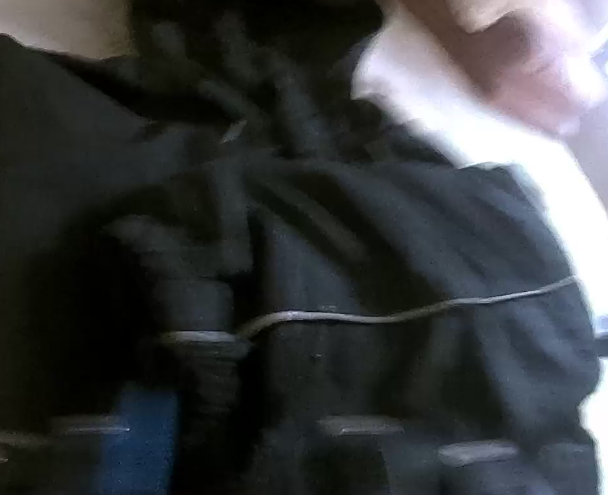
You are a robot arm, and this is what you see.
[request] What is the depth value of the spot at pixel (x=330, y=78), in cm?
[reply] 29.0
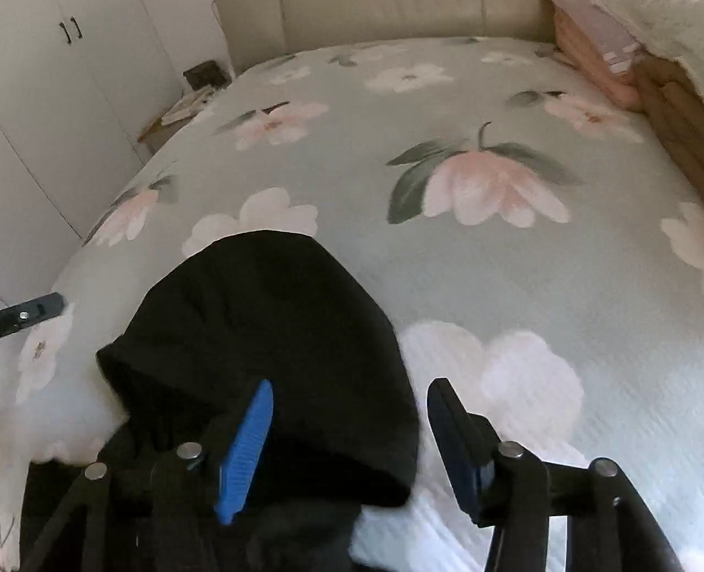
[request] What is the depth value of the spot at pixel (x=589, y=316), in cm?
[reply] 25.1
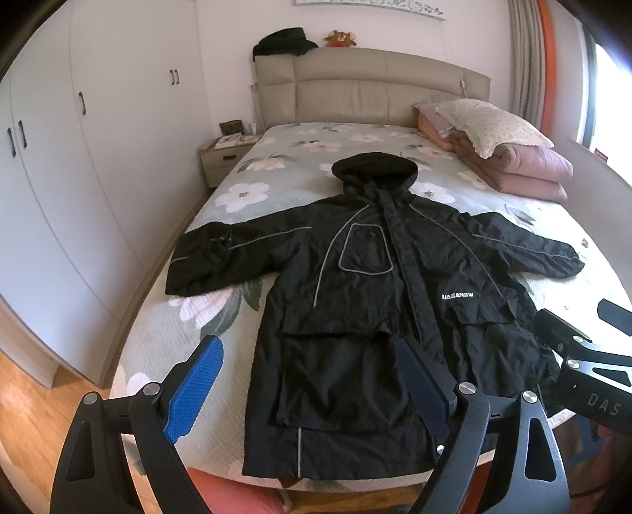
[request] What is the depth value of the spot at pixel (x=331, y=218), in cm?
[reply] 56.2
